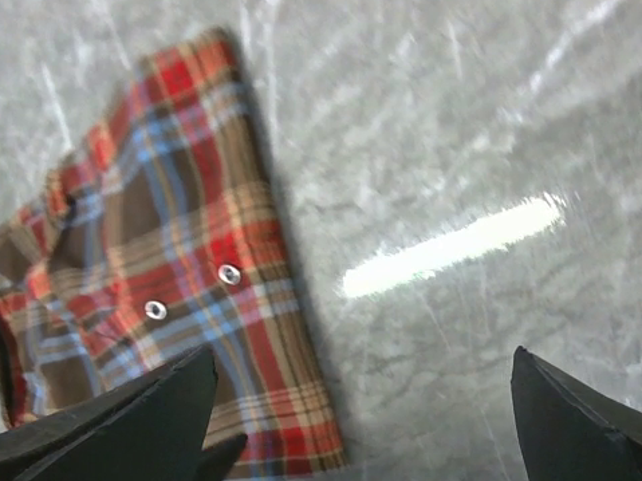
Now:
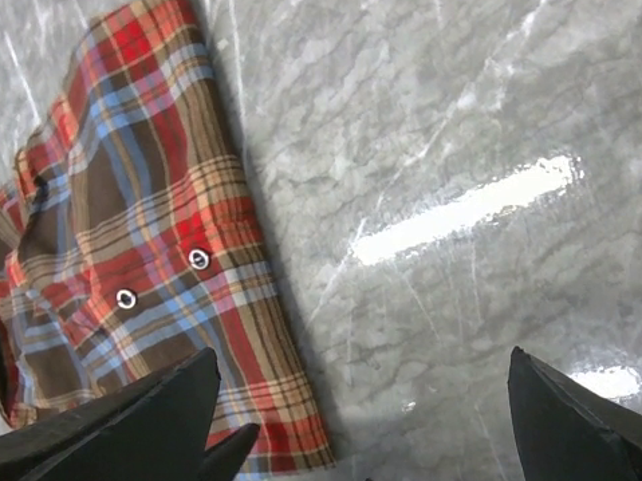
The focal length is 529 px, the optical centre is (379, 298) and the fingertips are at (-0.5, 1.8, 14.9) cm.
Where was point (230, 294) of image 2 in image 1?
[256, 307]
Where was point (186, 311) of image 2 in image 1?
[213, 323]
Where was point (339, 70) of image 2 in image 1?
[367, 112]
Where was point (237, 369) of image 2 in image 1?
[258, 377]
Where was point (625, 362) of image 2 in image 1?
[615, 370]
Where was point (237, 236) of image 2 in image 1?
[267, 254]
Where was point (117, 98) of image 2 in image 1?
[159, 128]
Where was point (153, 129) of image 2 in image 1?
[191, 156]
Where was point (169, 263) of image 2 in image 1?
[200, 277]
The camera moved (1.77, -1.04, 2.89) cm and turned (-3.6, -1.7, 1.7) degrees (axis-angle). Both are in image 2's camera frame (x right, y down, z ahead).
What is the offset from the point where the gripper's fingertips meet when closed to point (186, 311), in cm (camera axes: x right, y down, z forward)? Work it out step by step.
In image 1: (213, 323)
Lens distortion: small
Without the rotation = (213, 323) rotated by (3.6, 1.7, -1.7) degrees = (231, 294)
Shift in x = 231 - 186 = 45 px
Pixels from centre = 231 - 379 = -148 px
Depth = (focal length × move right - pixels from centre × move ahead) / shift = (529 × 1.77 - (-148) × 2.89) / 45 = (936.33 - (-427.72)) / 45 = 1364.05 / 45 = 30.3 cm
Right of the camera = (x - centre x) × depth / focal length = (186 - 379) × 30.3 / 529 = -11.1 cm
Down from the camera = (y - centre y) × depth / focal length = (311 - 298) × 30.3 / 529 = 0.7 cm
Offset = (right, down, depth) - fingertips = (-11.1, 0.7, 30.3) - (-0.5, 1.8, 14.9) = (-10.6, -1.1, 15.4) cm
Between the fingers? no
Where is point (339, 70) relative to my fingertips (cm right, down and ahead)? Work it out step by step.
In image 1: (367, 112)
Lens distortion: small
Without the rotation = (367, 112) rotated by (3.6, 1.7, -1.7) degrees = (376, 74)
Shift in x = 376 - 339 = 37 px
Pixels from centre = 376 - 379 = -3 px
Depth = (focal length × move right - pixels from centre × move ahead) / shift = (529 × 1.77 - (-3) × 2.89) / 37 = (936.33 - (-8.67)) / 37 = 945 / 37 = 25.5 cm
Right of the camera = (x - centre x) × depth / focal length = (339 - 379) × 25.5 / 529 = -1.9 cm
Down from the camera = (y - centre y) × depth / focal length = (70 - 298) × 25.5 / 529 = -11.0 cm
Offset = (right, down, depth) - fingertips = (-1.9, -11.0, 25.5) - (-0.5, 1.8, 14.9) = (-1.4, -12.8, 10.6) cm
Between the fingers? no
